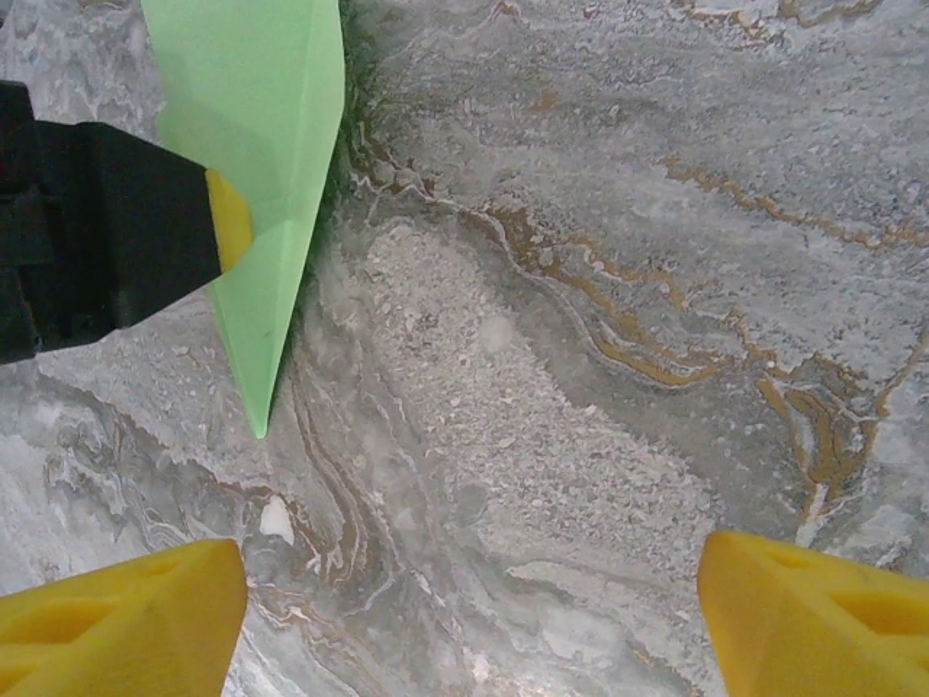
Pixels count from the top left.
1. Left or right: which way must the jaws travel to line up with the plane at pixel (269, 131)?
Pretty sure it's left.
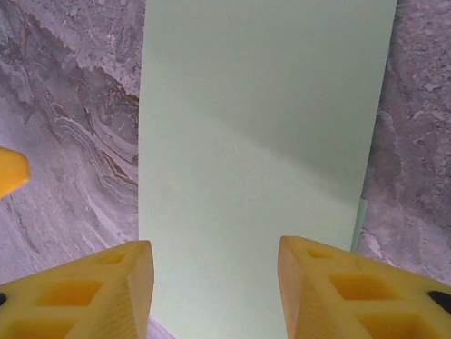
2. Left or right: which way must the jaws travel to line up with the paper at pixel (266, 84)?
Pretty sure it's right.
